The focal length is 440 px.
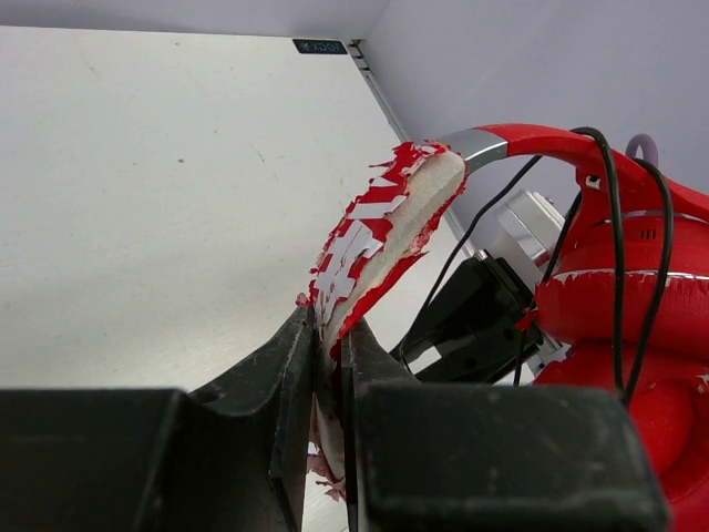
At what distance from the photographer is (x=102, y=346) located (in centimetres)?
43.1

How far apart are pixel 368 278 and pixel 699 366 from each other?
13.3cm

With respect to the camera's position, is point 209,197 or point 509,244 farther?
point 209,197

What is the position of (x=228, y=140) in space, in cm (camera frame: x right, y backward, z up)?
(-16.3, -60.2, 18.0)

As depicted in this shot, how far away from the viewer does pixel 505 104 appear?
681 mm

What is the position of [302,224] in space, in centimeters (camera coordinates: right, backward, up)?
(-6.0, -60.3, 6.3)

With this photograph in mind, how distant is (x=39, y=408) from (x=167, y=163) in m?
0.566

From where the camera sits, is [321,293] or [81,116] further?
[81,116]

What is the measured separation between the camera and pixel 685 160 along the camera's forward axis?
52.9 cm

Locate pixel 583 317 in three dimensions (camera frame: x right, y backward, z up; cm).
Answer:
(9.1, -16.6, -1.8)

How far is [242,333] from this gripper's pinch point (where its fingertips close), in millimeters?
376

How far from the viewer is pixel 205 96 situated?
0.611 meters

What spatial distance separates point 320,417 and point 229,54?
2.233 ft

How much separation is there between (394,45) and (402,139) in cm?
17.9

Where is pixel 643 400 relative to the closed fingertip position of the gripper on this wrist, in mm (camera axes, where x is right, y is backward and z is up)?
(116, -10, -32)

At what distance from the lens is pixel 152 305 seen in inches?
18.47

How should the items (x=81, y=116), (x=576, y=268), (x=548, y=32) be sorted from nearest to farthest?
(x=576, y=268) → (x=81, y=116) → (x=548, y=32)

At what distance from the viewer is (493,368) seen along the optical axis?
28.5 centimetres

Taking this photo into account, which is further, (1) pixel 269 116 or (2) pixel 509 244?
(1) pixel 269 116

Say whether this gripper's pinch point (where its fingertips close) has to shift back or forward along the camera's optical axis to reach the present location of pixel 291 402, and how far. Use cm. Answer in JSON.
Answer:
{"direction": "back", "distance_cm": 6.2}

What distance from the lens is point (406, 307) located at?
0.629 m

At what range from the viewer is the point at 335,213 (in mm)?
638

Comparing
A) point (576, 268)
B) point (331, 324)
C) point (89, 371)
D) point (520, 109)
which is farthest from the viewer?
point (520, 109)

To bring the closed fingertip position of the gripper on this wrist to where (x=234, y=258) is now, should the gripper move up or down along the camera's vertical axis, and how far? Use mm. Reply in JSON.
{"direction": "up", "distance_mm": 31}

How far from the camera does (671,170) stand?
0.544 metres

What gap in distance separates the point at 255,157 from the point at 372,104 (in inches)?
11.00

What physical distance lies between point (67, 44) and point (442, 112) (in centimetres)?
57.3
